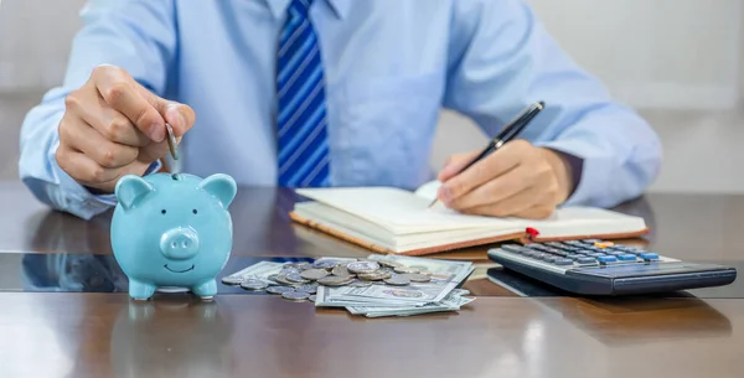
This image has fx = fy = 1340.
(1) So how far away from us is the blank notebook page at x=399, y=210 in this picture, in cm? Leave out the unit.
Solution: 111.2
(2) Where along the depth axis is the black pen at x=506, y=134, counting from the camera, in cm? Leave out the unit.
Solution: 120.3
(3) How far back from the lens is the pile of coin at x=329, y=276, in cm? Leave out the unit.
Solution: 88.7
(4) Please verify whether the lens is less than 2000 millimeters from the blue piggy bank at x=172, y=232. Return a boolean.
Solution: True
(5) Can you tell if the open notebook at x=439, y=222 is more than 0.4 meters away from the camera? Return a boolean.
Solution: True
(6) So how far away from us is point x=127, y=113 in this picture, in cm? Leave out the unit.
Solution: 93.3
